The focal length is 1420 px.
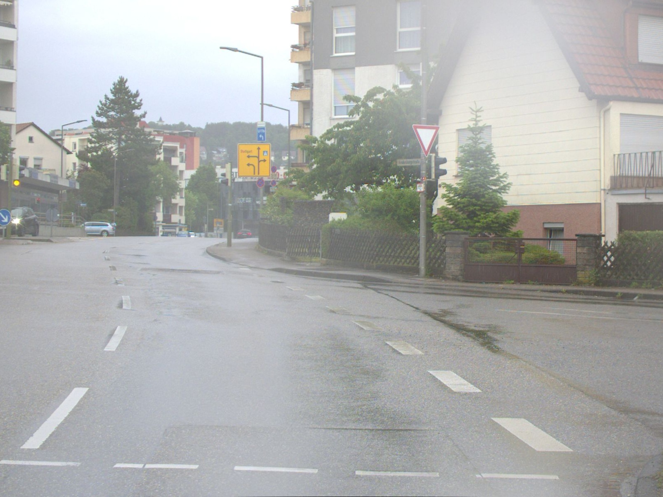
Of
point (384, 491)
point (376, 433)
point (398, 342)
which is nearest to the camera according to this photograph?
point (384, 491)

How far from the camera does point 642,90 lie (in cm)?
3398

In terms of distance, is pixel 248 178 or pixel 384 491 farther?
pixel 248 178

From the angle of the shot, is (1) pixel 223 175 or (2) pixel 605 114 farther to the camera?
(1) pixel 223 175

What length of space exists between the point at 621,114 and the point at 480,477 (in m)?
26.4

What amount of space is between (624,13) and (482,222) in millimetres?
6771

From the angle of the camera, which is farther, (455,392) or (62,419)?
(455,392)

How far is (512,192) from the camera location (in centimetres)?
3738

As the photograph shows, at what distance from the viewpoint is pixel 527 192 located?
36.8 meters

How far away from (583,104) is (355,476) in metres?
27.5

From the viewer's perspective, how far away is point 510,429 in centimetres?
1029

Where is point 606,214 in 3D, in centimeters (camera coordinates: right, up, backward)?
(657, 81, -3389)

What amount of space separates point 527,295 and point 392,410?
53.1 feet

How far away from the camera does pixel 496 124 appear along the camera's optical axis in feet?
110

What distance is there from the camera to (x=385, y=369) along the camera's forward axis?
46.0 feet

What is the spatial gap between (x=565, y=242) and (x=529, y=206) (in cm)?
157

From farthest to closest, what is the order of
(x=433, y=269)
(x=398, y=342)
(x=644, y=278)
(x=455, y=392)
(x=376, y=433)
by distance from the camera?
(x=433, y=269) → (x=644, y=278) → (x=398, y=342) → (x=455, y=392) → (x=376, y=433)

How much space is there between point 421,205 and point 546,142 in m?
3.81

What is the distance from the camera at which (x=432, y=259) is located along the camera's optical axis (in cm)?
3311

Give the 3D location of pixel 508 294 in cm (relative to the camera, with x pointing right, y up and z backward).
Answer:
(338, -88, -2699)

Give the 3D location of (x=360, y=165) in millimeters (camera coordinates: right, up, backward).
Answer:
(873, 2490, -43009)

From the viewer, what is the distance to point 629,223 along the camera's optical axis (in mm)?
33512

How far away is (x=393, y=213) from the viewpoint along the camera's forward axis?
37632 millimetres
